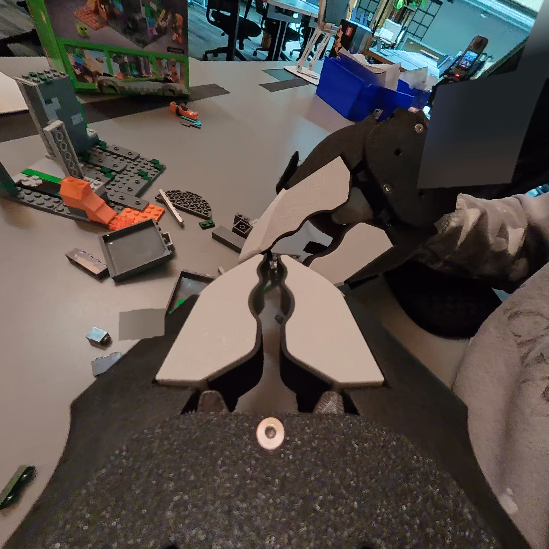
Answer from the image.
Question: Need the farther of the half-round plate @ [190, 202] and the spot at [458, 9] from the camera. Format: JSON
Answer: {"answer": "spot at [458, 9]"}

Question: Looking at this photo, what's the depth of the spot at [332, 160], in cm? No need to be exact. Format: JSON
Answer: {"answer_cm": 14}

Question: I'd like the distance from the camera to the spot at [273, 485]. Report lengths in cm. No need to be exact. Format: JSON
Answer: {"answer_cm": 4}

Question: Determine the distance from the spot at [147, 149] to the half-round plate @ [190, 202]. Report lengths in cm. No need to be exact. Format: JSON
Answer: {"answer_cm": 12}

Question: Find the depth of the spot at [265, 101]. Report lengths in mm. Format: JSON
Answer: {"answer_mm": 589}

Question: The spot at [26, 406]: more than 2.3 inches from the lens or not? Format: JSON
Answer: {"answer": true}

